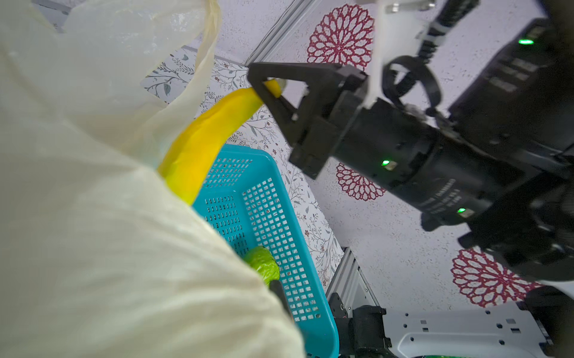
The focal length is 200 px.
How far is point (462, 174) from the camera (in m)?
0.127
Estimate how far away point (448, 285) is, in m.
0.571
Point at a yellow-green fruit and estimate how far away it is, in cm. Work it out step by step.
Position in the image: (260, 259)
Opposite edges: (251, 249), (278, 279)
Size in the image = √((278 - 251)² + (279 - 249)²) = 40 px
Real size ≈ 6.7 cm
Depth = focal length × real size / size in the image = 200 × 6.7 / 40 = 33.5 cm
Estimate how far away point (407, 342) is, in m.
0.338
